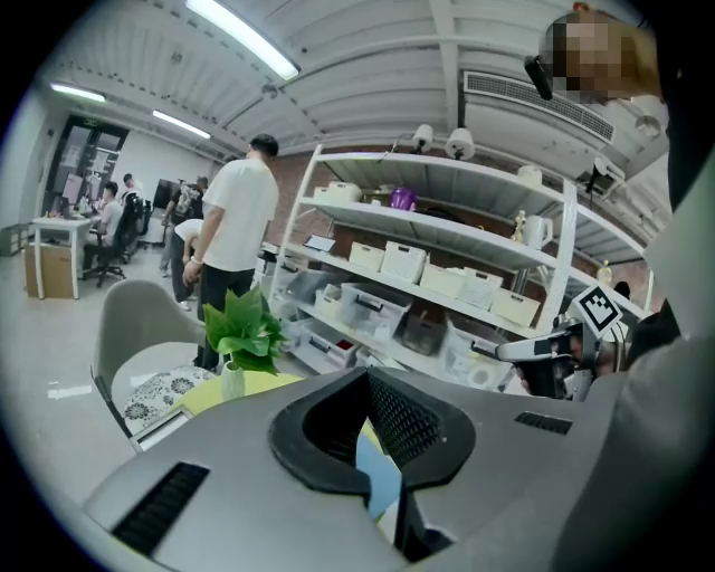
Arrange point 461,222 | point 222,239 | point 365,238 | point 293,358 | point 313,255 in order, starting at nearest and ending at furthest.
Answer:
point 222,239, point 461,222, point 313,255, point 293,358, point 365,238

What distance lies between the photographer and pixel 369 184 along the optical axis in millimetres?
1611

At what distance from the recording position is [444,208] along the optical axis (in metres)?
1.45

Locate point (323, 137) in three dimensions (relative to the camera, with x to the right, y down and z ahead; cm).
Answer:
(-58.5, -219.1, 200.2)

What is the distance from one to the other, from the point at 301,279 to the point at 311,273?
11.5 cm

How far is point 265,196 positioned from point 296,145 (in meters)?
2.21

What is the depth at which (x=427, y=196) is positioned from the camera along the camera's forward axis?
146.1cm

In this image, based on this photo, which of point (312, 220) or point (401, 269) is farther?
point (312, 220)

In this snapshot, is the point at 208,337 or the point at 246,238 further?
the point at 246,238

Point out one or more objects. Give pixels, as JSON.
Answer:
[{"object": "blue notebook", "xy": [381, 475]}]

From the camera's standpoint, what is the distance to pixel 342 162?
1266 millimetres

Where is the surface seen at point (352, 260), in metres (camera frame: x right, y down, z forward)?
(-0.074, -0.176, 1.194)

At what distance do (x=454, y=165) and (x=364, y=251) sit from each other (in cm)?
82.1

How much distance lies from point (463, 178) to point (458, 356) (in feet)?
3.79

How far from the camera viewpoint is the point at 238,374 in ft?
0.92

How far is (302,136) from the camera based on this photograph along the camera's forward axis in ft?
7.28

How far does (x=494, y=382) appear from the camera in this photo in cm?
72.4

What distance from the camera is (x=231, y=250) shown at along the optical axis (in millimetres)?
814
